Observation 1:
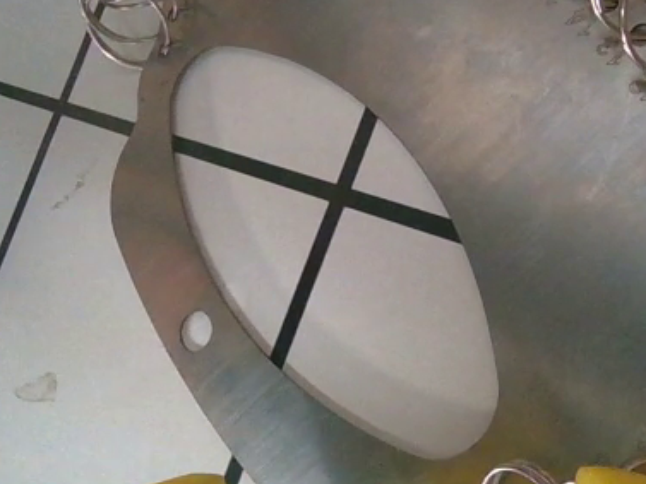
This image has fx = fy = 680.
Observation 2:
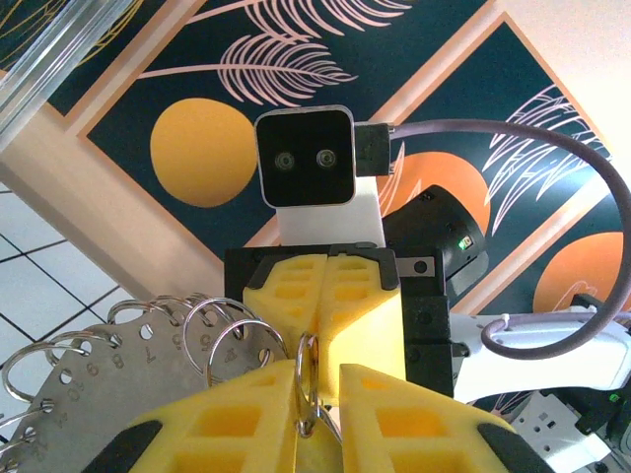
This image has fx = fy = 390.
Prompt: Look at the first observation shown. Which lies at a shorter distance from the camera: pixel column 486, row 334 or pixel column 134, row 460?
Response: Pixel column 486, row 334.

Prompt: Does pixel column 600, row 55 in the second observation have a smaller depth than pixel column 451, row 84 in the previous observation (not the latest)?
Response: No.

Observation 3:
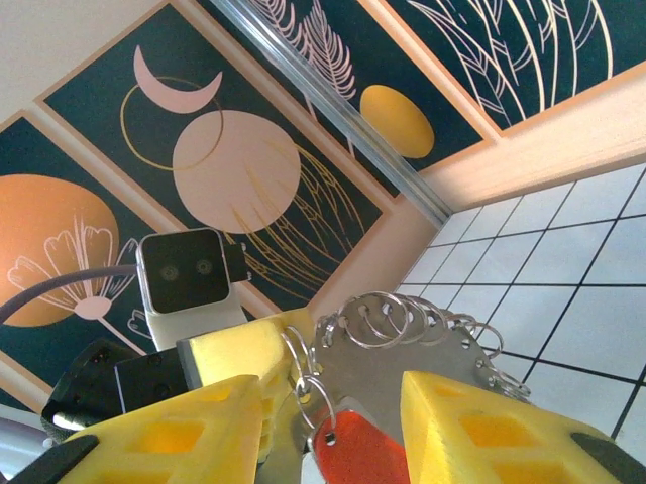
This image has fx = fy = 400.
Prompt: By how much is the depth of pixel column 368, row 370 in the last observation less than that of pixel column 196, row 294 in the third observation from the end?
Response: 2.7 cm.

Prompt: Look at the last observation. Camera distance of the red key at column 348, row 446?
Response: 12.3 cm.

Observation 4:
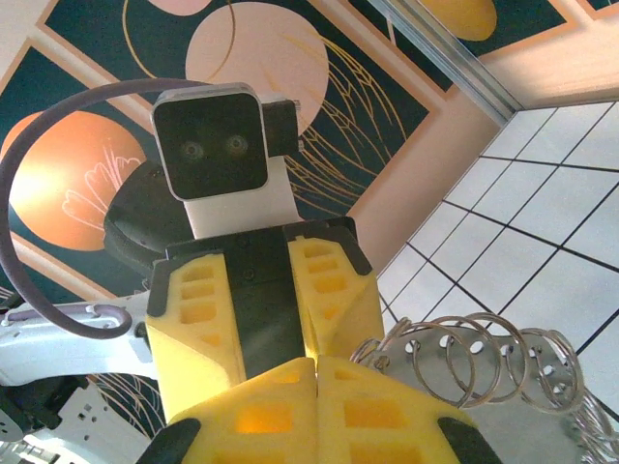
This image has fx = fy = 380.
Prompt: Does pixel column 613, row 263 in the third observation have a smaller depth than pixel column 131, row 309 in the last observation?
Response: No.

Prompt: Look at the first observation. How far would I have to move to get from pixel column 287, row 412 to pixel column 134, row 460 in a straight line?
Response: 4.2 cm.

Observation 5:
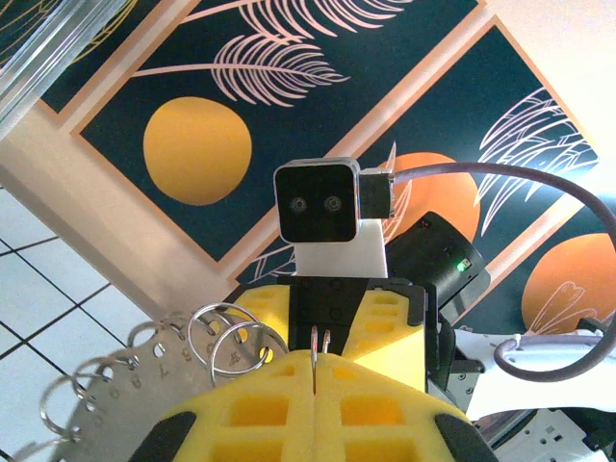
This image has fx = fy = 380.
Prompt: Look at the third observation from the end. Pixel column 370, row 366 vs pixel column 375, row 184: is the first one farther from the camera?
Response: No.

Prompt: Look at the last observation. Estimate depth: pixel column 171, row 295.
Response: 67.4 cm.

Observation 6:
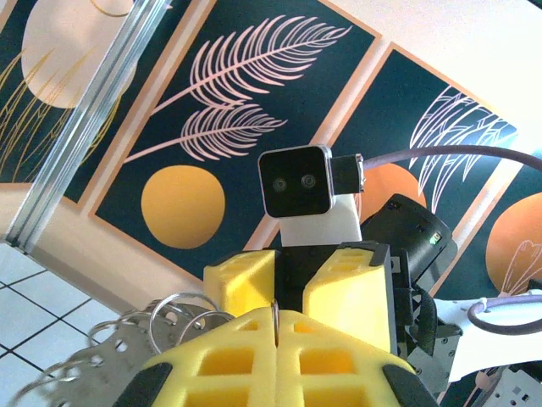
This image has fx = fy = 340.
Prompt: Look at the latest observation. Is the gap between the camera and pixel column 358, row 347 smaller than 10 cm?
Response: Yes.

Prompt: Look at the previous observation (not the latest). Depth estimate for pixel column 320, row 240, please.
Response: 20.0 cm.

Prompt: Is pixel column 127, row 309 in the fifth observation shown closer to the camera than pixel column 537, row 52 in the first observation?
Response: No.

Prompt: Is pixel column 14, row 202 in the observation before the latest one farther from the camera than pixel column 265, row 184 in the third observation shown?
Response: No.

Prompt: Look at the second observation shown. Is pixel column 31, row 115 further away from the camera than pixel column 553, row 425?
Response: Yes.

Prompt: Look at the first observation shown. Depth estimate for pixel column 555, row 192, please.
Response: 12.0 cm.

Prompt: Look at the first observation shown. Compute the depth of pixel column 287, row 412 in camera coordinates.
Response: 13.9 cm.

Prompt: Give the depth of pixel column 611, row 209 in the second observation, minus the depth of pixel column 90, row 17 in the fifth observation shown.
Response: 12.4 cm.

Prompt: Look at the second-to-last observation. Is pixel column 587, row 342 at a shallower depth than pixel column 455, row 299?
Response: No.

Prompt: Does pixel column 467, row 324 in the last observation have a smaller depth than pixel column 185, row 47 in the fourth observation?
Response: Yes.

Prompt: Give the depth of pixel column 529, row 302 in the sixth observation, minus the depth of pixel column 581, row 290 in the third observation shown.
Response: -7.9 cm.

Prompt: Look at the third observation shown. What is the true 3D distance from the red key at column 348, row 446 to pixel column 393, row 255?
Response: 77.3 cm.

